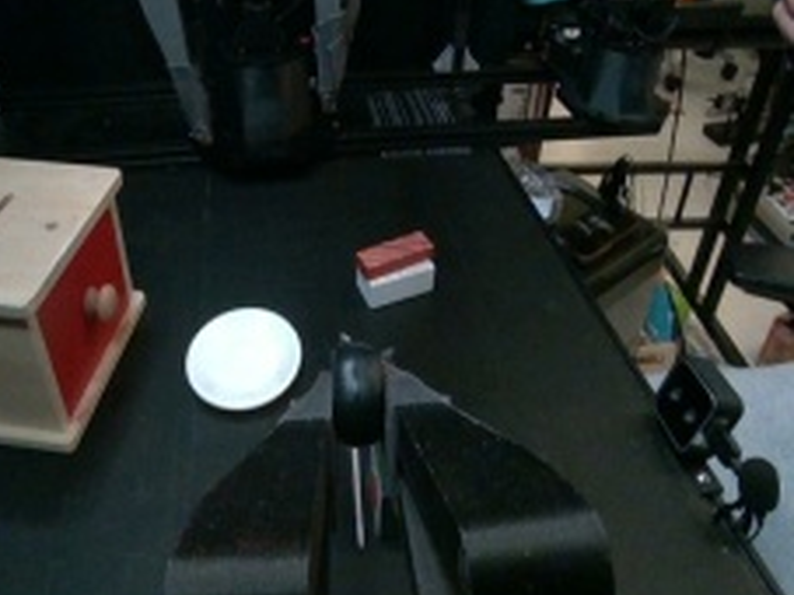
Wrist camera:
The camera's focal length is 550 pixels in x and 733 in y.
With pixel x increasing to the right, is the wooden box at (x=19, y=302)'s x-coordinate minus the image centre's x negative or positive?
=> Negative.
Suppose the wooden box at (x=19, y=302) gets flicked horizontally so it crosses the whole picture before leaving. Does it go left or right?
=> Right.
